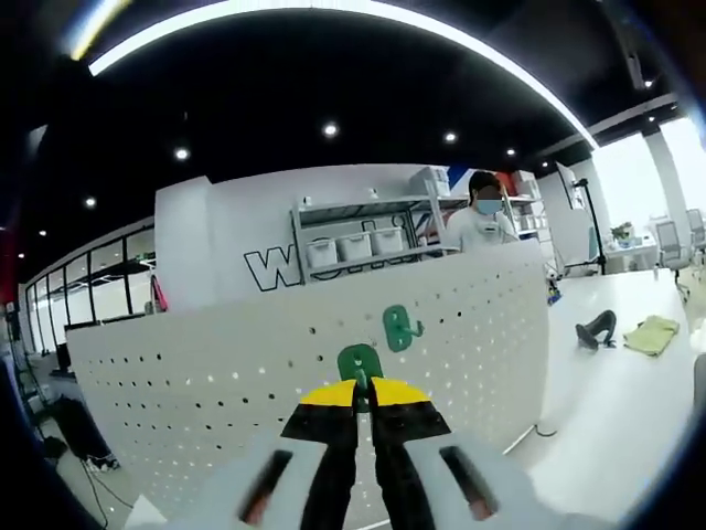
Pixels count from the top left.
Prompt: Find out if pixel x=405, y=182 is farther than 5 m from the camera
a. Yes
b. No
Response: b

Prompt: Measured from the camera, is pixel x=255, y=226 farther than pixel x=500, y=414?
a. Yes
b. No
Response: a

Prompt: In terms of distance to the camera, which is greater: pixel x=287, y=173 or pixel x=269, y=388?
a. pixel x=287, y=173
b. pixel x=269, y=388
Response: a

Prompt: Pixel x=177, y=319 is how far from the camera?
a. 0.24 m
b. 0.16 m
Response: b

